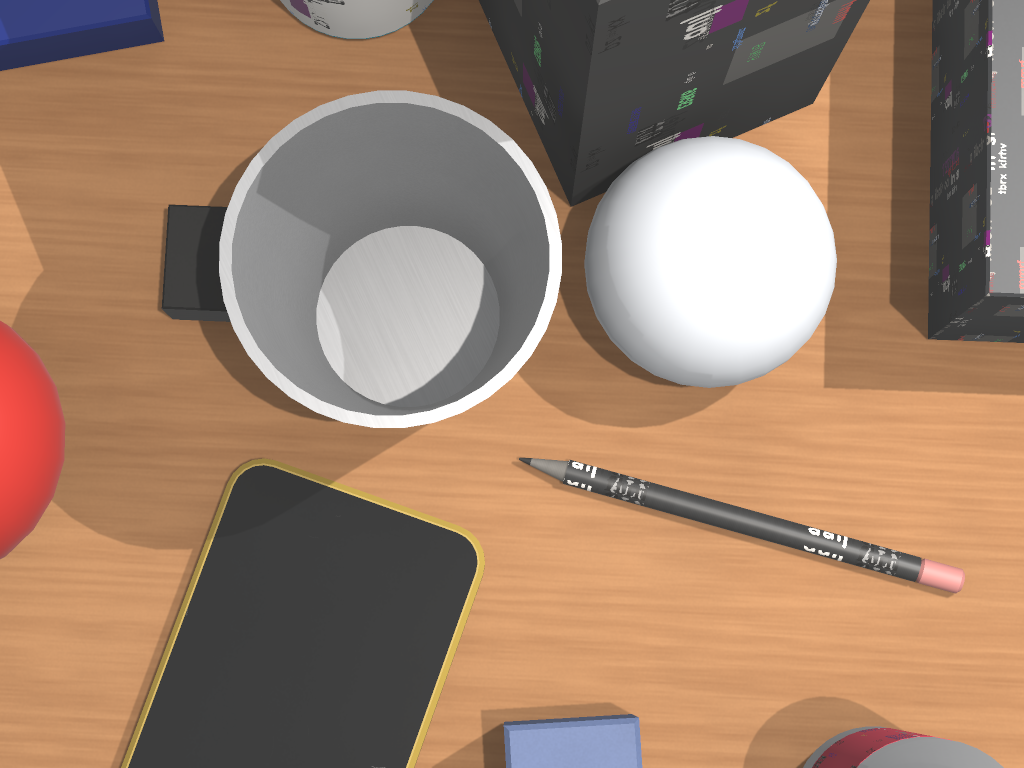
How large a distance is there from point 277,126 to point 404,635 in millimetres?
149

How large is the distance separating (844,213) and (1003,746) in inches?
6.07

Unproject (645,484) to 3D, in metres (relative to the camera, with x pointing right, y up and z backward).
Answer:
(0.037, -0.028, -0.587)

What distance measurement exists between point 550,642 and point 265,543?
0.272ft

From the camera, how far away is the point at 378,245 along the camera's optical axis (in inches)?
23.51

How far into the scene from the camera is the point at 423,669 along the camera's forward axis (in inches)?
22.76

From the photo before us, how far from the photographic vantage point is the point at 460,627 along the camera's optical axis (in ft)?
1.904

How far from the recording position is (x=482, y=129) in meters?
0.511

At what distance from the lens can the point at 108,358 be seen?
0.597 meters

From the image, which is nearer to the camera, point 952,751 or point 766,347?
point 952,751

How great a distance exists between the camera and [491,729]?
0.584m

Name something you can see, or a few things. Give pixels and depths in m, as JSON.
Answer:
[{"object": "ball", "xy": [710, 261], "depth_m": 0.534}]

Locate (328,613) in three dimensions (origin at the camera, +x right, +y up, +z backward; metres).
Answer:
(-0.050, -0.062, -0.580)

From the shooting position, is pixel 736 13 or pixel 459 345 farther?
pixel 459 345

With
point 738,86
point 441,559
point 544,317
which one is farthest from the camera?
point 441,559

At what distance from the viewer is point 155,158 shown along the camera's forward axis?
60.4cm

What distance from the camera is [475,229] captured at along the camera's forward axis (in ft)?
1.898

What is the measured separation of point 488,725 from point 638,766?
0.174 ft
